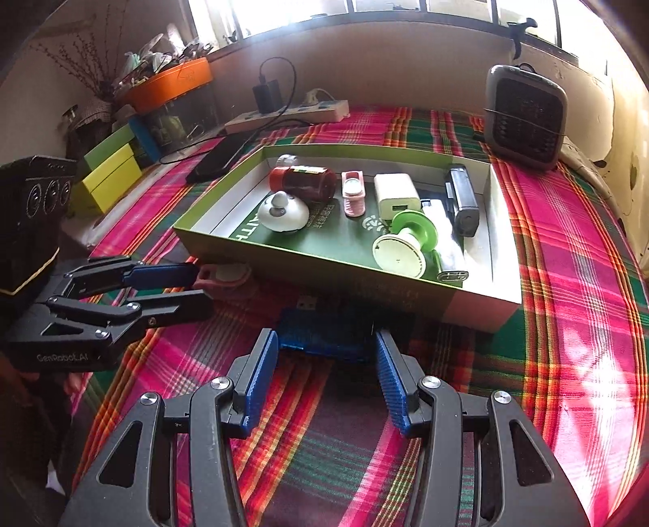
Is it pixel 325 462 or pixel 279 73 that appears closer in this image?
pixel 325 462

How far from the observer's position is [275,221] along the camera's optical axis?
0.184m

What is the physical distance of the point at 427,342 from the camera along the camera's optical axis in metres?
0.127

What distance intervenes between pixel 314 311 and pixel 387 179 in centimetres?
12.6

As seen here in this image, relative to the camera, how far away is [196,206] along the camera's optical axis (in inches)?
7.54

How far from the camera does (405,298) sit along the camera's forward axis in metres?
0.126

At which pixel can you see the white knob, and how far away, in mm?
[282, 213], 185 mm

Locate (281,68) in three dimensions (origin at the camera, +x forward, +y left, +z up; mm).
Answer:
(414, 92, 454)

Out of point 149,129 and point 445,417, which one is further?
point 149,129

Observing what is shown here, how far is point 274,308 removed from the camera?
15.8 centimetres

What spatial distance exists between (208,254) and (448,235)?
17.8 centimetres

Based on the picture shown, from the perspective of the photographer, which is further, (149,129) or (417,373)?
(149,129)

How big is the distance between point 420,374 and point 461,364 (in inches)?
2.03

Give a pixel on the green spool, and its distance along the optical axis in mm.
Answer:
[405, 243], 129 mm

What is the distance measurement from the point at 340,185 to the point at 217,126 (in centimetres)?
54.0

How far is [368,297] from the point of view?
0.456 ft

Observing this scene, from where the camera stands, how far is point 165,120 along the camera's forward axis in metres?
0.428

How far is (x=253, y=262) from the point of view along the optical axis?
15.9 cm

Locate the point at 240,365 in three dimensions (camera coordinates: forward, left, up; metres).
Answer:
(0.092, 0.033, -0.037)

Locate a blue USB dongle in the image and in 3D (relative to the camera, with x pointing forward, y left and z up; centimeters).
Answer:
[329,334], at (12.9, -0.3, -3.3)
